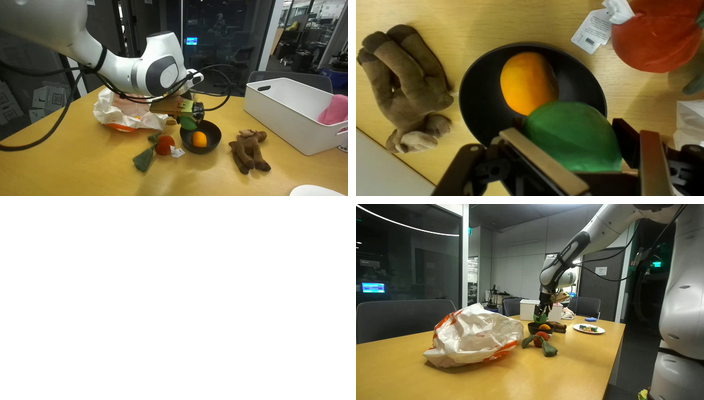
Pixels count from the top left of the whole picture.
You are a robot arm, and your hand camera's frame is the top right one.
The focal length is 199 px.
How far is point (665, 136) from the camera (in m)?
0.291
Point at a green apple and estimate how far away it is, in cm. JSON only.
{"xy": [573, 139], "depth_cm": 12.2}
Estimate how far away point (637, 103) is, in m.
0.273
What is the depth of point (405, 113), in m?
0.286
